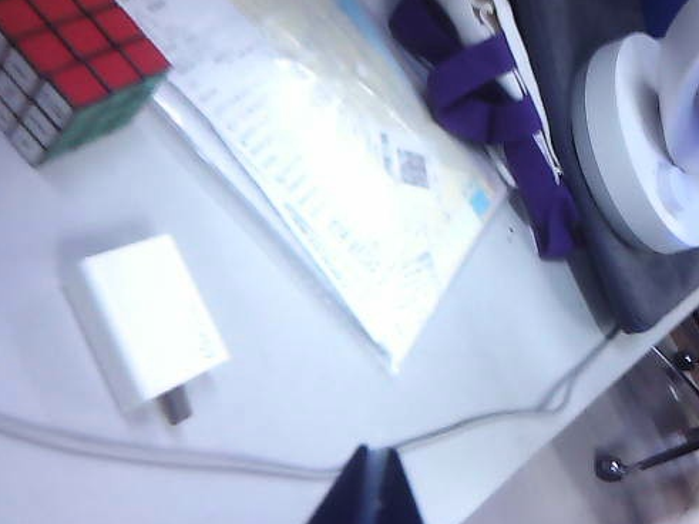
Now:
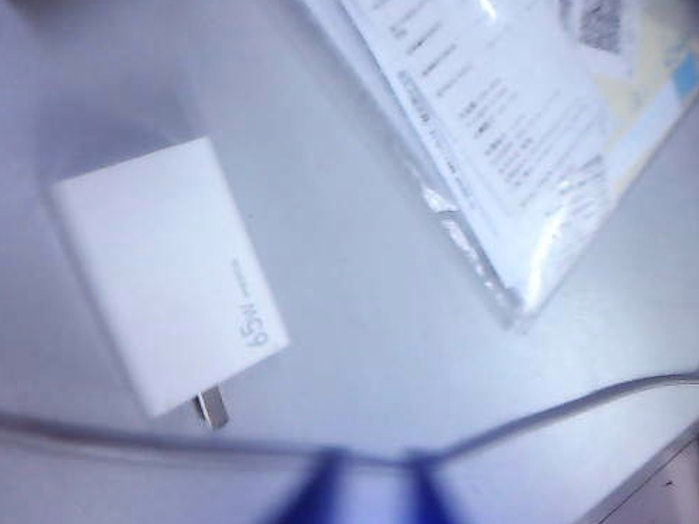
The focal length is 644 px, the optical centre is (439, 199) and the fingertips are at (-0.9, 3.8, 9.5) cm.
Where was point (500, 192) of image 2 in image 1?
[361, 276]
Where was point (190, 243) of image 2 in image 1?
[164, 294]
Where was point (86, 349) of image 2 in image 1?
[88, 382]
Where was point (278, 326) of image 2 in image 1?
[222, 347]
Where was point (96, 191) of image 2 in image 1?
[106, 262]
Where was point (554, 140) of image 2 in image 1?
[393, 242]
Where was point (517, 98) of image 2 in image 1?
[364, 217]
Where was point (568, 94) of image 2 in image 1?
[399, 214]
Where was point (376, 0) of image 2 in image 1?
[264, 163]
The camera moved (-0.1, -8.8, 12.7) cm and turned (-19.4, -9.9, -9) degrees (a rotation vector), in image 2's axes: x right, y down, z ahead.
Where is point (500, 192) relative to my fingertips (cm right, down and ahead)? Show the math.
Same point in image 1: (361, 276)
Lens distortion: small
Corrected for the turn = (361, 276) rotated by (19.4, 9.9, 9) degrees = (479, 51)
Parallax in y = 51 - 192 = -141 px
Pixels from centre = 51 - 199 = -148 px
Depth = (focal length · move down - pixels from centre · move ahead) / parallax = (644 · (-8.8) - (-148) · 12.7) / (-141) = (-5667.2 - (-1879.6)) / (-141) = -3787.6 / (-141) = 26.9 cm
Right of the camera = (x - centre x) · depth / focal length = (500 - 439) · 26.9 / 644 = 2.5 cm
Down from the camera = (y - centre y) · depth / focal length = (192 - 199) · 26.9 / 644 = -0.3 cm
From the fingertips = (right, down, depth) - fingertips = (2.5, -0.3, 26.9) - (-0.9, 3.8, 9.5) = (3.4, -4.1, 17.4) cm
Between the fingers? no
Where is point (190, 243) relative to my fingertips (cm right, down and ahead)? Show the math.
Same point in image 1: (164, 294)
Lens distortion: small
Corrected for the turn = (164, 294) rotated by (19.4, 9.9, 9) degrees = (291, 41)
Parallax in y = 41 - 243 = -202 px
Pixels from centre = 41 - 199 = -158 px
Depth = (focal length · move down - pixels from centre · move ahead) / parallax = (644 · (-8.8) - (-158) · 12.7) / (-202) = (-5667.2 - (-2006.6)) / (-202) = -3660.6 / (-202) = 18.1 cm
Right of the camera = (x - centre x) · depth / focal length = (190 - 439) · 18.1 / 644 = -7.0 cm
Down from the camera = (y - centre y) · depth / focal length = (243 - 199) · 18.1 / 644 = 1.2 cm
From the fingertips = (right, down, depth) - fingertips = (-7.0, 1.2, 18.1) - (-0.9, 3.8, 9.5) = (-6.1, -2.6, 8.6) cm
Between the fingers? no
